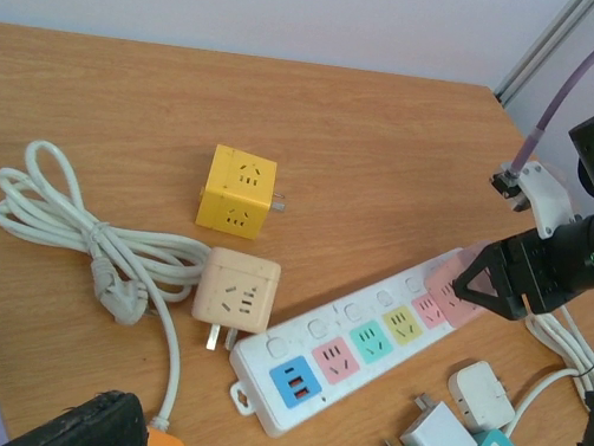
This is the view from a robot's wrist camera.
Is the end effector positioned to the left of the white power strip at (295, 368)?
no
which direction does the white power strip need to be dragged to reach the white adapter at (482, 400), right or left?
right
